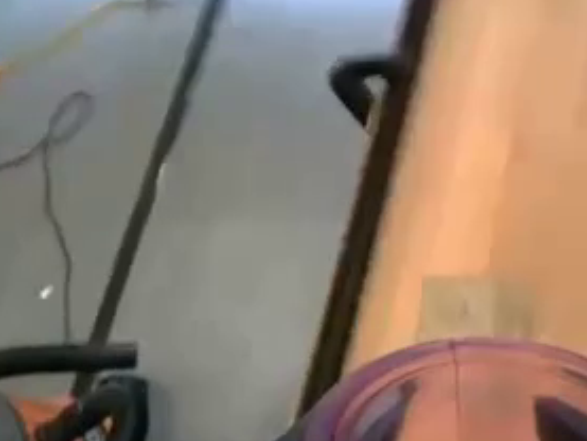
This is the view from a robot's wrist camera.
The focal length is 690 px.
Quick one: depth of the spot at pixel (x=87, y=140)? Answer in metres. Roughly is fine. About 2.4 m
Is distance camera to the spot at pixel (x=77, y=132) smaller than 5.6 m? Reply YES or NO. YES
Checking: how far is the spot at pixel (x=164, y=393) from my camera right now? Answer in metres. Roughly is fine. About 1.8 m
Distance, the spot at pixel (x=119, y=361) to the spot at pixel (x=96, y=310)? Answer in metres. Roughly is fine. About 0.6 m
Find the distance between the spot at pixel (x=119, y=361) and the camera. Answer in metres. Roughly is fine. About 1.5 m
